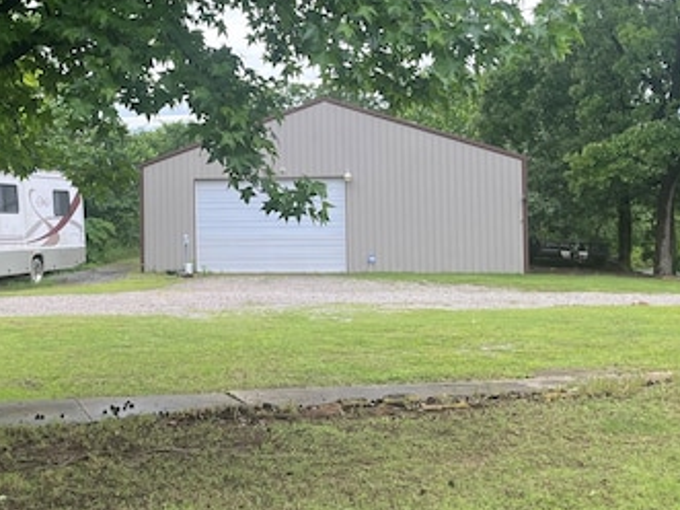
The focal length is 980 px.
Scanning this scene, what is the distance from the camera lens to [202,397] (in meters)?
7.82

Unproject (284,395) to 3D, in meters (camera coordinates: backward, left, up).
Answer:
(-7.92, 0.45, -1.11)

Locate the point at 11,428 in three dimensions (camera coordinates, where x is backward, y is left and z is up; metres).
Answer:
(-6.67, 2.27, -1.20)

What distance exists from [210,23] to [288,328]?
7.97 m

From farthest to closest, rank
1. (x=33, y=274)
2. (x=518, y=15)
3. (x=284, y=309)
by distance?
1. (x=33, y=274)
2. (x=284, y=309)
3. (x=518, y=15)

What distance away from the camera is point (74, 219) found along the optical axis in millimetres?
28093

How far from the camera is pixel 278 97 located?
548cm

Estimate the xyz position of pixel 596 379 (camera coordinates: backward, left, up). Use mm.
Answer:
(-8627, -2114, -1016)

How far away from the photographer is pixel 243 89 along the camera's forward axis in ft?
16.1

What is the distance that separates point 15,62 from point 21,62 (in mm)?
41

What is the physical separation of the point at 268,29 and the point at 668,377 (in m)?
5.22

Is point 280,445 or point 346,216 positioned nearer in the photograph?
point 280,445

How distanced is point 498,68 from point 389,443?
268 cm

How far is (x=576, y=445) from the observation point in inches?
251

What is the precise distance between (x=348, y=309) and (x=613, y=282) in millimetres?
10650

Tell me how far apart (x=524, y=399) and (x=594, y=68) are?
24.9m

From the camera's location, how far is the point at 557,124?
33.7 m

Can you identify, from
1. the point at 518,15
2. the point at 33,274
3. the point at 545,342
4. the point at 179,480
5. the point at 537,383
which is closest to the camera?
the point at 518,15

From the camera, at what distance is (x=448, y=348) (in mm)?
10691

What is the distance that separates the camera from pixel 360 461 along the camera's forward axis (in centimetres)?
595

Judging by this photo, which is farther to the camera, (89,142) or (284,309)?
(284,309)

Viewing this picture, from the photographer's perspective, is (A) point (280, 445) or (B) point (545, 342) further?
(B) point (545, 342)

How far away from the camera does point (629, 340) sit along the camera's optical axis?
455 inches
